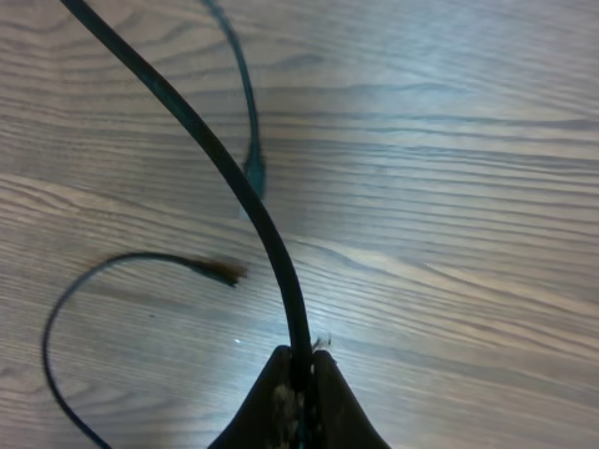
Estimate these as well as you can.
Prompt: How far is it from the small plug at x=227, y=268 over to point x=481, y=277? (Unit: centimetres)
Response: 18.4

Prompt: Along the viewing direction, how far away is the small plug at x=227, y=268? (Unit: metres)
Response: 0.297

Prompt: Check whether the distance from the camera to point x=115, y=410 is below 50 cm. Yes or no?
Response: yes

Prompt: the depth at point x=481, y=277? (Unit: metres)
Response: 0.289

